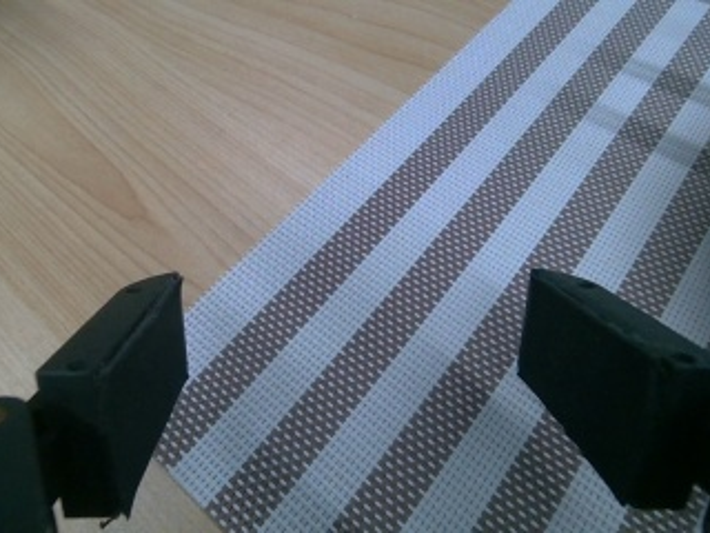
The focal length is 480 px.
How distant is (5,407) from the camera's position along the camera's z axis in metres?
0.057

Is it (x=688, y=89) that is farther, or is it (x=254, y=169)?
(x=688, y=89)

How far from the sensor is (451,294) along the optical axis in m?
0.129

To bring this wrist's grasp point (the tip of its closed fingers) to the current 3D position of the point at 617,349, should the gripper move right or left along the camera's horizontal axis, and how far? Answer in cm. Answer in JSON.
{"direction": "right", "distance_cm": 3.9}

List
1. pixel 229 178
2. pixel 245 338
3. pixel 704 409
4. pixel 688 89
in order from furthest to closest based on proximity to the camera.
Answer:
1. pixel 688 89
2. pixel 229 178
3. pixel 245 338
4. pixel 704 409

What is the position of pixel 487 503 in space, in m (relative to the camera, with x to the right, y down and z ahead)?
(0.028, 0.051, 0.105)

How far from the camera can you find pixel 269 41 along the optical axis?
178mm

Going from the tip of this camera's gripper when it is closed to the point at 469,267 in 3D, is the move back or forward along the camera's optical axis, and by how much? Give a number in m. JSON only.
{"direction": "forward", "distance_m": 0.021}

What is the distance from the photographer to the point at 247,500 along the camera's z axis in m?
0.103

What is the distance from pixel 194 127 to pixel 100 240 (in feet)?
0.160

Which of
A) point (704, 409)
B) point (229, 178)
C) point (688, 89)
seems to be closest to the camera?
point (704, 409)

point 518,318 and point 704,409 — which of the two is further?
point 518,318

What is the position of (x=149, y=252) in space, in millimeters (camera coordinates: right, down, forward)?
(-58, -4, 132)

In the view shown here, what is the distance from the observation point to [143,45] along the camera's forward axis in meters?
0.176

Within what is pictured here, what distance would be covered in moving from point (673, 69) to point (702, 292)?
8.8 cm

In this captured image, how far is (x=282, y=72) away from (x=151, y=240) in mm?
78

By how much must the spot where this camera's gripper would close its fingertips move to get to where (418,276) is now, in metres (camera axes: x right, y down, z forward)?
(0.018, -0.004, 0.019)

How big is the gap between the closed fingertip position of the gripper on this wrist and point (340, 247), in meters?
0.025

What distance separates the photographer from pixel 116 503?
0.063 meters

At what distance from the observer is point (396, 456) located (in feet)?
0.358

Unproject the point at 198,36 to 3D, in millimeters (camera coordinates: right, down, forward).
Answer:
(-60, -88, 179)

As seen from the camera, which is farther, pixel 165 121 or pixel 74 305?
pixel 165 121

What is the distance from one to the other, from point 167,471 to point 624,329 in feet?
0.309

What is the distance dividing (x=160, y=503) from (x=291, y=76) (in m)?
0.138

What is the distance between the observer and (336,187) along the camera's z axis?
145mm

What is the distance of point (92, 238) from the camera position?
13.4 cm
